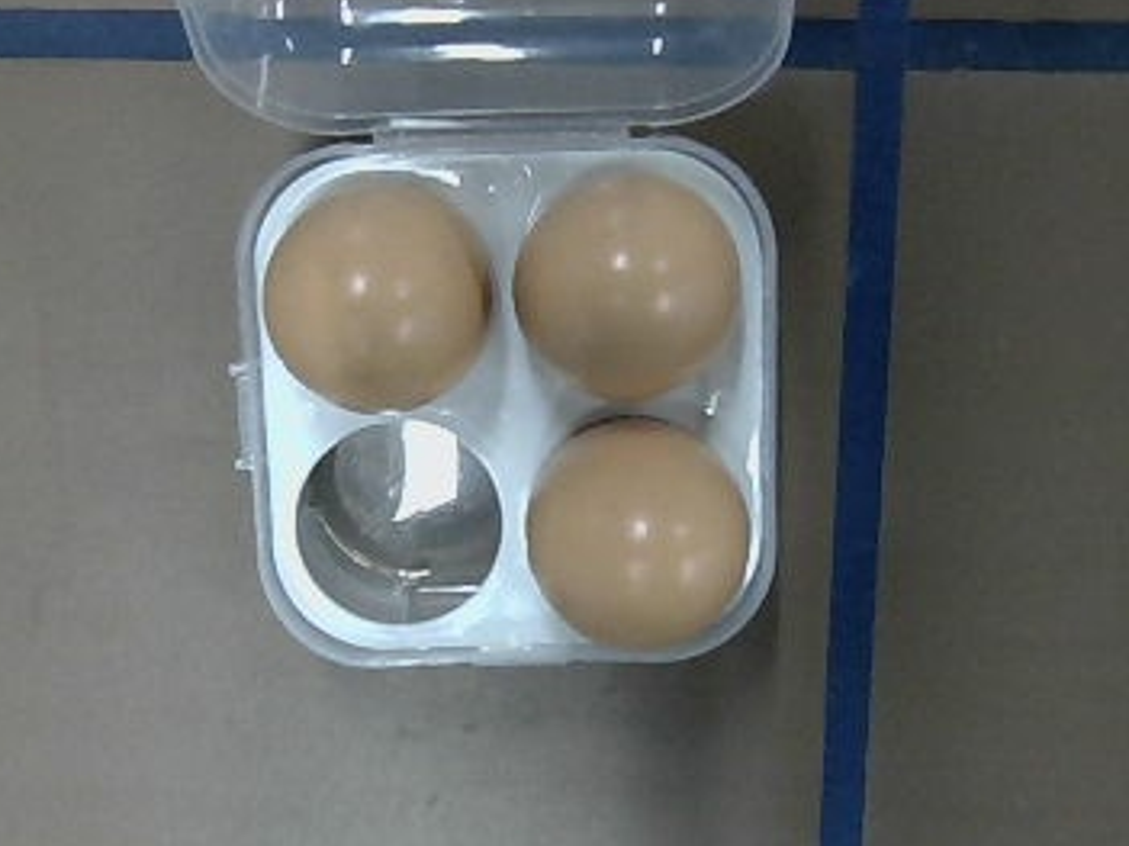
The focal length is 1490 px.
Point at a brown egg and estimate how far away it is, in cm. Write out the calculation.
Pixel: (641, 529)
Opposite edges: (638, 419), (638, 648)
Size in pixels = 648 − 419 = 229 px
Real size ≈ 4.3 cm
Distance from the camera = focal length × real size / size in pixels = 1490 × 4.3 / 229 = 28.0 cm
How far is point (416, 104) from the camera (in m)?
0.306
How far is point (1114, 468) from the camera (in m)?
0.323
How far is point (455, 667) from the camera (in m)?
0.333
